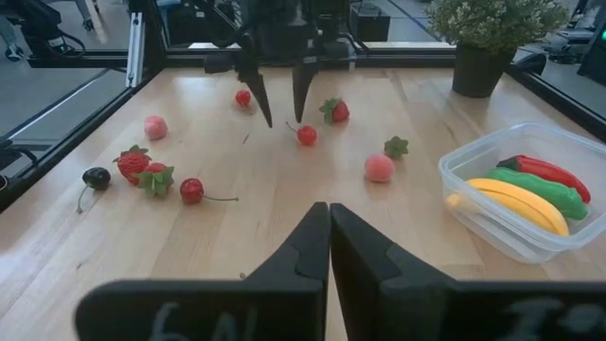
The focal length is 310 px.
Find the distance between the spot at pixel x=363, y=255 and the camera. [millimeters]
About 68 millimeters.
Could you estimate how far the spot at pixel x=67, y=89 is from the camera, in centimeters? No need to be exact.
That's 307 centimeters.
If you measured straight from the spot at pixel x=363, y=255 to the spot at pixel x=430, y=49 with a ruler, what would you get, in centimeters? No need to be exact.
The distance is about 72 centimeters.
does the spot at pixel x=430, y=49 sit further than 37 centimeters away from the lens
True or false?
True
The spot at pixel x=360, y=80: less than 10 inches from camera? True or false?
False
